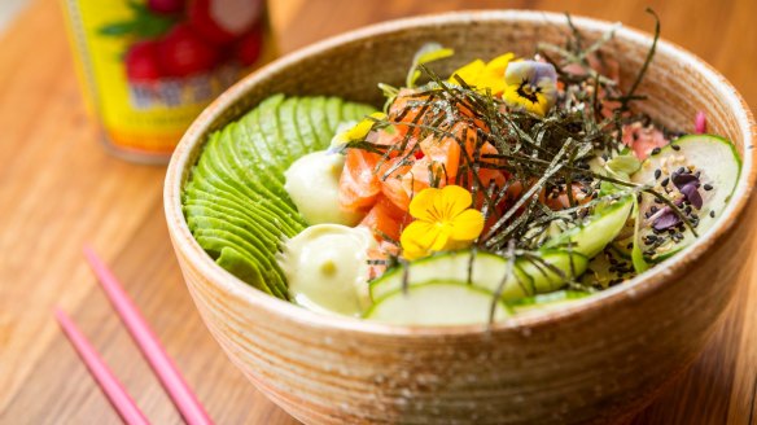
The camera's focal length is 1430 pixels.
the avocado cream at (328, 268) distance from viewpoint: 382 millimetres
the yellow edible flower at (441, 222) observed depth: 373 millimetres
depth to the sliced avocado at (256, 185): 418 millimetres
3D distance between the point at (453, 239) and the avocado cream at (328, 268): 35 millimetres
